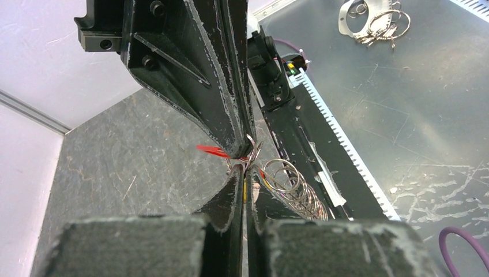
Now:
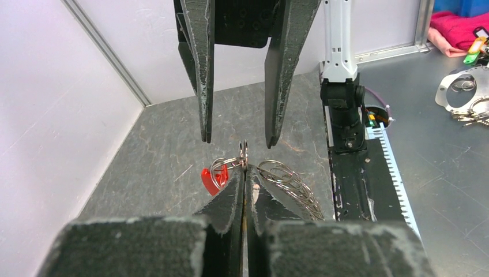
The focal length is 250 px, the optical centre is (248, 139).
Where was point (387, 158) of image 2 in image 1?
[314, 99]
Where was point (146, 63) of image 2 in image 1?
[42, 87]
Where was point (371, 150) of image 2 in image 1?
[298, 97]
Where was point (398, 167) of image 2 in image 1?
[326, 104]
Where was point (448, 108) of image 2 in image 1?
[351, 35]
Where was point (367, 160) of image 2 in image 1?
[297, 107]
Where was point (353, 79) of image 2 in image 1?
[258, 31]
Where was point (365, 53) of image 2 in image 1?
[267, 6]
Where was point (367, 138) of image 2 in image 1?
[291, 87]
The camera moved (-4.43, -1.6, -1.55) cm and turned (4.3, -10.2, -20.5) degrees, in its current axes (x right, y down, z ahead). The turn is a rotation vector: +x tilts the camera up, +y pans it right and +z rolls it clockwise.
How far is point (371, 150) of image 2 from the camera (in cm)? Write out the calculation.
Same point in image 1: (298, 97)
Lens distortion: small
With the camera's turn undone = (298, 97) rotated by (-4.3, 10.2, 20.5) degrees = (354, 143)
Disparity in x = 354 − 371 = -17 px
Pixels from centre = 354 − 248 = 106 px
Depth = (focal length × move right − pixels from centre × move ahead) / disparity = (250 × (-4.43) − 106 × (-1.55)) / (-17) = (-1107.5 − (-164.3)) / (-17) = -943.2 / (-17) = 55.5 cm
